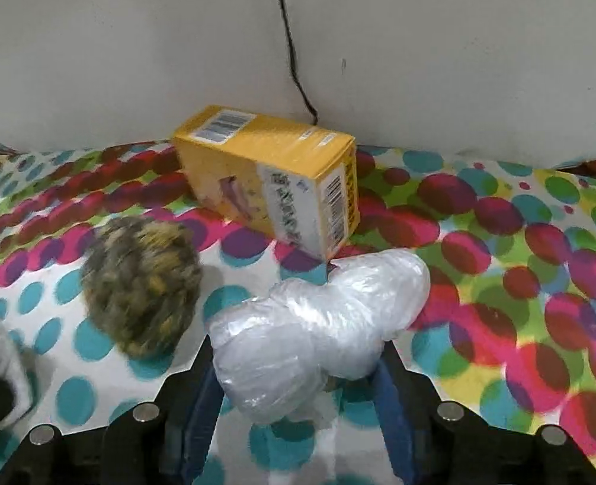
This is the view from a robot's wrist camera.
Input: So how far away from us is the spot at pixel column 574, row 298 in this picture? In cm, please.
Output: 13.0 centimeters.
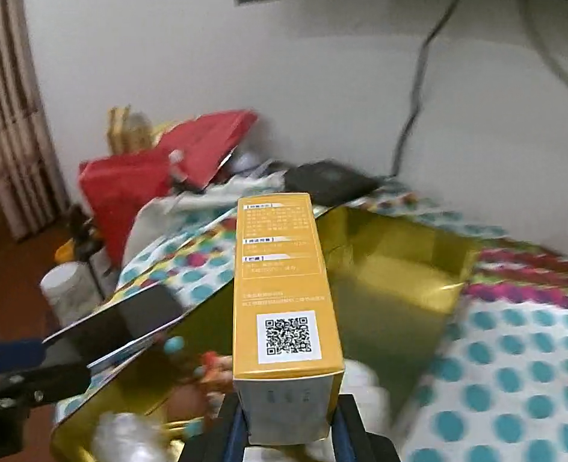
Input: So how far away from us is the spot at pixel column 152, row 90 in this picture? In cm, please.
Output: 94.5 centimeters.
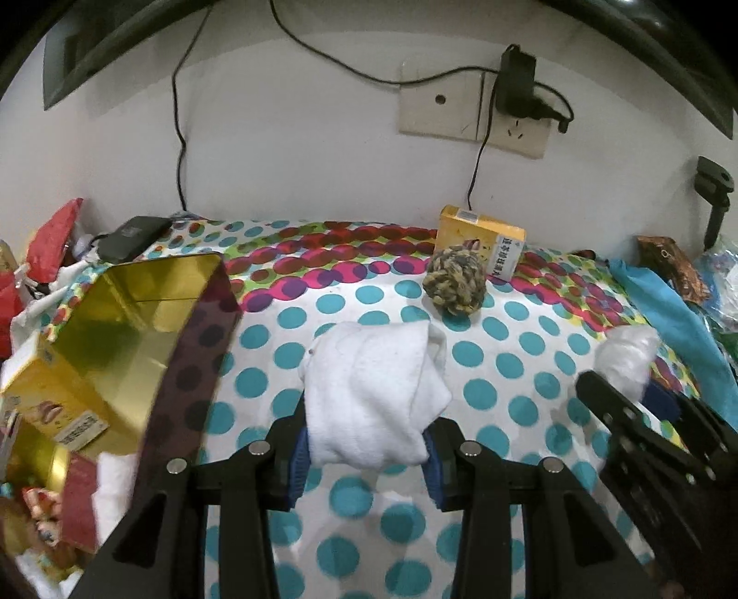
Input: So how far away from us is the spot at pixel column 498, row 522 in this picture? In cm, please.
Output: 4.5 centimeters.
